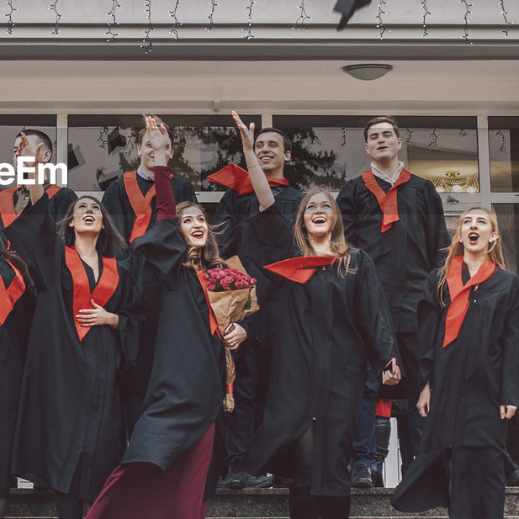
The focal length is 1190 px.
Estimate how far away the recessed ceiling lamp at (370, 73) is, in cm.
810.2
